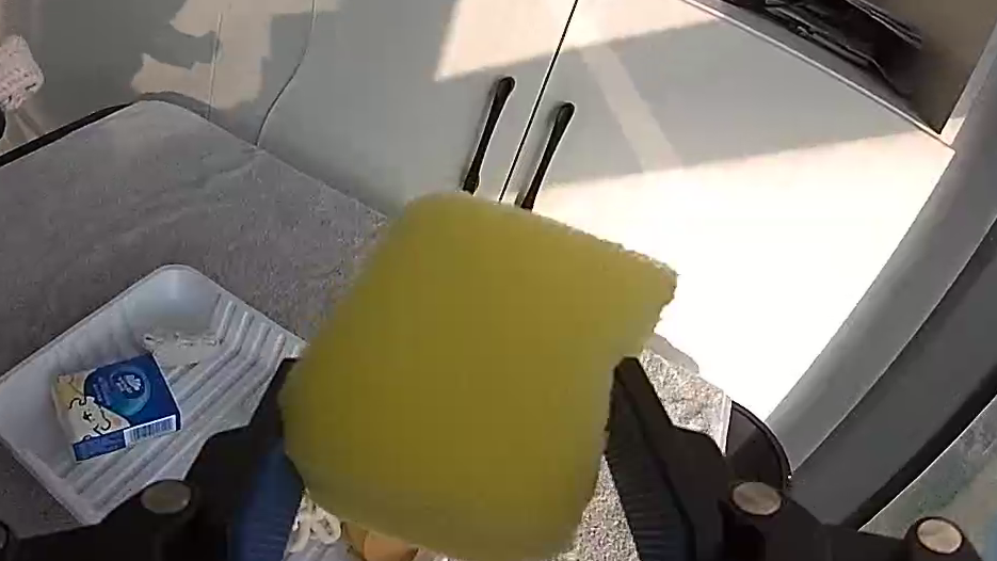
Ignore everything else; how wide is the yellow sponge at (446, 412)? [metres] 0.049 m
